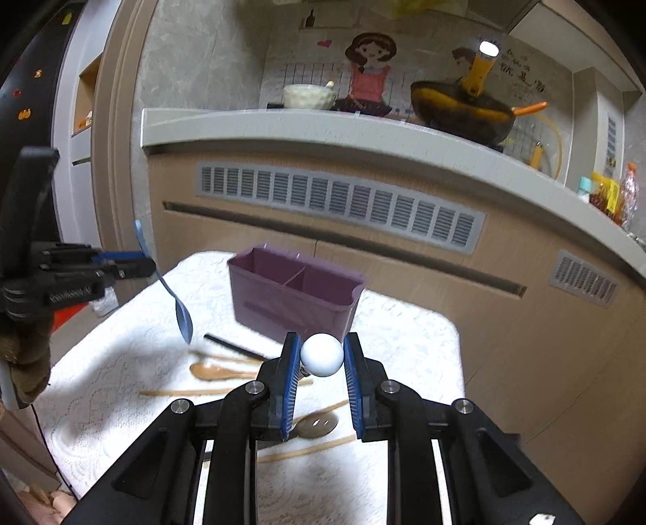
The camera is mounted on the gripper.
Operator: Tell me the distance between the white spoon at pixel <321, 355> and the purple divided caddy at pixel <295, 301>. Give it in cm.
Robot: 20.4
Operator: How far apart are the brown plastic spoon at pixel <317, 424> and the point at <359, 317> in real space, point to point (cm)?
Robot: 21.8
Operator: Estimate the real-world distance between the point at <487, 116> and the black-handled spoon at pixel <234, 346>. Give it in cm.
Robot: 68.4
Operator: Estimate the distance between the camera and the wok at pixel <460, 107>. Give it in cm.
Robot: 39.9
Operator: What distance separates the white spoon at pixel <321, 355> from the camera (cm)?
Robot: 10.5
Operator: From the small table at pixel <404, 335>, how far is the point at <225, 259> (cm)?
Robot: 40.9
Operator: What's the z-distance of the black-handled spoon at pixel <234, 346> from the camera (cm)?
Robot: 33.5
Operator: Distance from camera: which is greater, the purple divided caddy at pixel <295, 301> or the brown plastic spoon at pixel <317, 424>?
Robot: purple divided caddy
